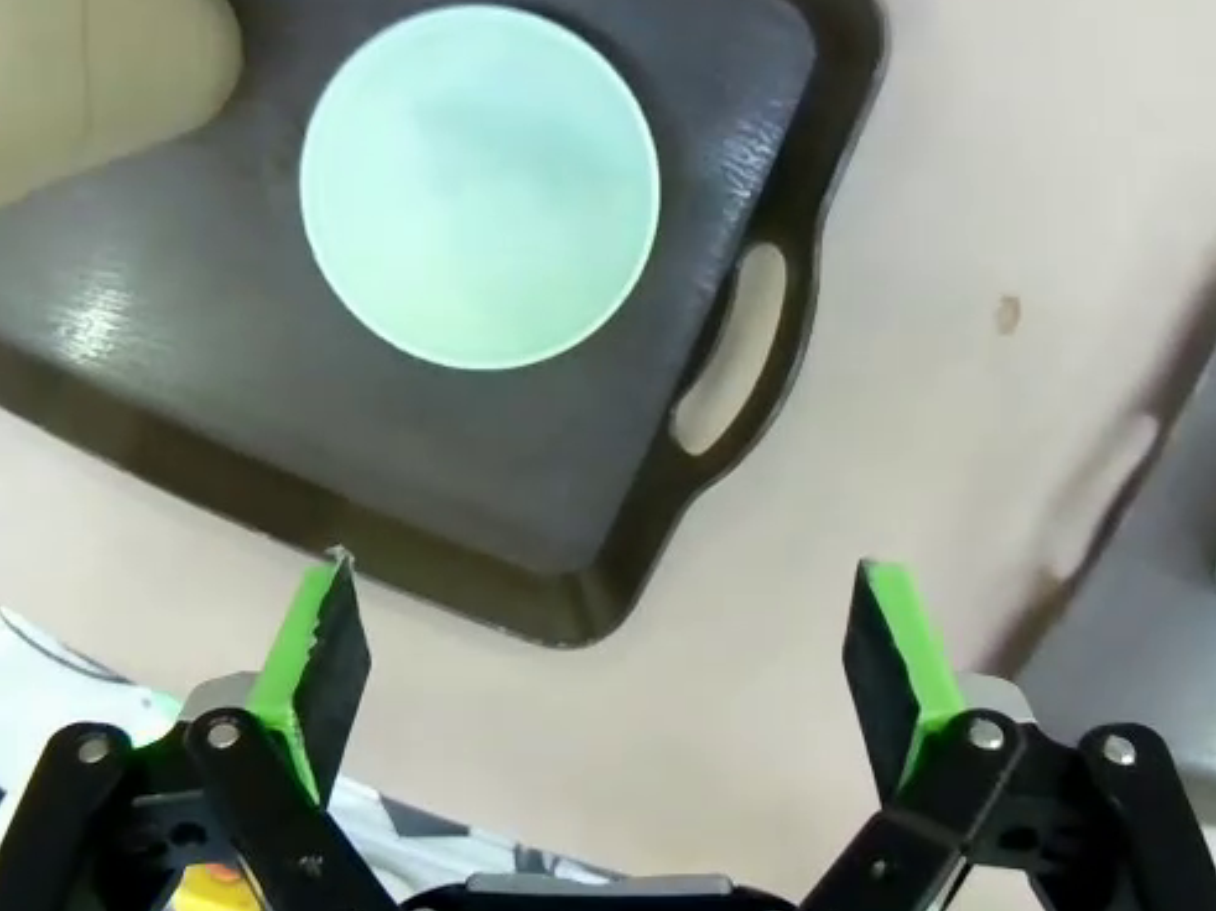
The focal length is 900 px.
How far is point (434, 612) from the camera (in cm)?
39.5
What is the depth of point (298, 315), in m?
0.349
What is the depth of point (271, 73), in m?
0.318
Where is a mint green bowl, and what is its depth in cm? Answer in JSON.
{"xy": [479, 167], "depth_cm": 29.4}
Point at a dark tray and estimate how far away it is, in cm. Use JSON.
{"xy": [144, 308], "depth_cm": 35.4}
